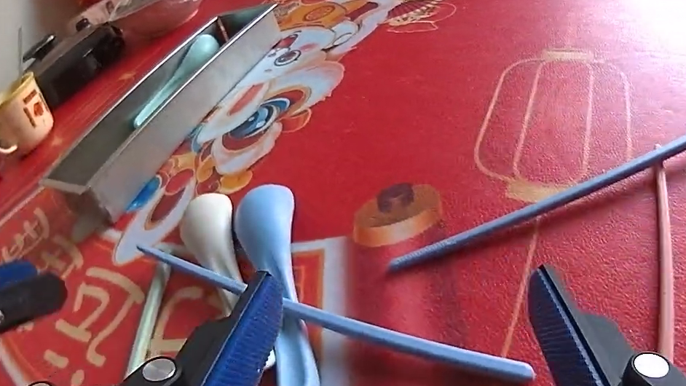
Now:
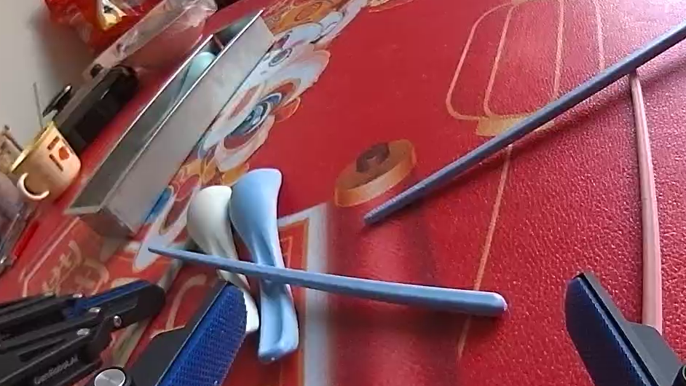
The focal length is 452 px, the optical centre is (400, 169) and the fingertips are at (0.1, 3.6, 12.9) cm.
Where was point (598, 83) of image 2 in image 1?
[628, 170]
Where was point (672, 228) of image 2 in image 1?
[682, 321]
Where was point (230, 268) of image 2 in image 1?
[234, 289]
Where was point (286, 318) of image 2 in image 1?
[305, 356]
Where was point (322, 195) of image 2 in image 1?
[339, 227]
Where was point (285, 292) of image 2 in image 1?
[301, 328]
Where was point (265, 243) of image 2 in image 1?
[278, 271]
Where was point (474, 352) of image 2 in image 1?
out of view
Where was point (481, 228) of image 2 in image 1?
[509, 296]
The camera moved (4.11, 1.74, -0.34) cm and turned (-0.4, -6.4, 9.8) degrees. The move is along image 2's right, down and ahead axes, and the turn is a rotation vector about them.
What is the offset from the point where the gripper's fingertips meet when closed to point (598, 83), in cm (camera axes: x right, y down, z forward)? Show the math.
Same point in image 1: (628, 170)
Lens distortion: too large to triangulate
Depth by eye ≈ 19.0 cm
Right of the camera ≈ 9.1 cm
Down from the camera ≈ -4.0 cm
From the fingertips = (right, down, depth) − fingertips = (9.1, -4.0, 19.0) − (0.1, 3.6, 12.9) = (9.0, -7.6, 6.1) cm
Is that point where the fingertips would close? no
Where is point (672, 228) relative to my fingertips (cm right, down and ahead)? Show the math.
Same point in image 1: (682, 321)
Lens distortion: too large to triangulate
Depth by eye ≈ 13.5 cm
Right of the camera ≈ 9.4 cm
Down from the camera ≈ 2.0 cm
From the fingertips = (right, down, depth) − fingertips = (9.4, 2.0, 13.5) − (0.1, 3.6, 12.9) = (9.3, -1.6, 0.6) cm
Is that point where the fingertips would close? no
